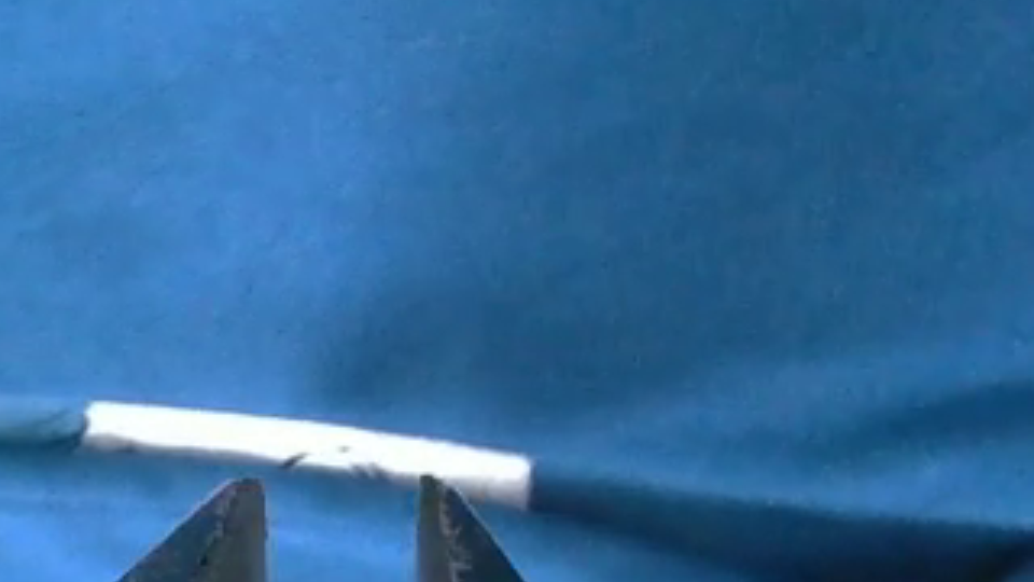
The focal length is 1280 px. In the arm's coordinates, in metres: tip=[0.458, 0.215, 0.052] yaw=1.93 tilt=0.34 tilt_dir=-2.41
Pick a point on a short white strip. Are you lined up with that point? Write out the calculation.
Short white strip: at (292, 447)
Where the gripper would land: (367, 395)
Error right in the picture ≈ -0.011 m
Error up in the picture ≈ -0.010 m
Picture right, in the arm's axes = (cos(yaw), sin(yaw)) = (cos(1.93), sin(1.93)) = (-0.352, 0.936)
Picture up, in the arm's axes = (-sin(yaw), cos(yaw)) = (-0.936, -0.352)
Move = error right * picture right + error up * picture up = -0.011 * (-0.352, 0.936) + (-0.010) * (-0.936, -0.352) = (0.013, -0.007) m
Target = tip + move = (0.458, 0.215) + (0.013, -0.007) = (0.471, 0.208) m
Distance to move = sqrt(0.013^2 + (-0.007)^2) = 0.015 m
Lined up (within 0.02 m)? 0.015 < 0.02, so yes
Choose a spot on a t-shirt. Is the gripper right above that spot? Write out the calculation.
T-shirt: at (615, 8)
Where the gripper would land: (367, 395)
Error right in the picture ≈ 0.029 m
Error up in the picture ≈ 0.053 m
Picture right, in the arm's axes = (cos(yaw), sin(yaw)) = (cos(1.93), sin(1.93)) = (-0.352, 0.936)
Picture up, in the arm's axes = (-sin(yaw), cos(yaw)) = (-0.936, -0.352)
Move = error right * picture right + error up * picture up = 0.029 * (-0.352, 0.936) + 0.053 * (-0.936, -0.352) = (-0.060, 0.008) m
Target = tip + move = (0.458, 0.215) + (-0.060, 0.008) = (0.398, 0.223) m
Distance to move = sqrt((-0.060)^2 + 0.008^2) = 0.061 m
Lined up (within 0.02 m)? 0.061 >= 0.02, so no
